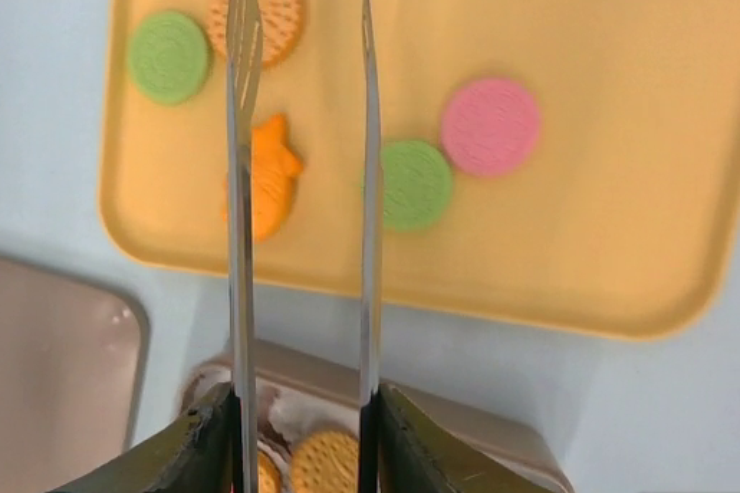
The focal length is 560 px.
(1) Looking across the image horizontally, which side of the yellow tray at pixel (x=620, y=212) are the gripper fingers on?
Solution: left
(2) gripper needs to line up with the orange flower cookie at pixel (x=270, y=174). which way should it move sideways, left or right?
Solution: left
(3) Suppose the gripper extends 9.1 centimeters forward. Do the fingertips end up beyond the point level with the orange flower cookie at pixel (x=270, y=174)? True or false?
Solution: false
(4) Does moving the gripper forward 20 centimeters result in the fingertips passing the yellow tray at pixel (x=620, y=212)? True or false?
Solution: true
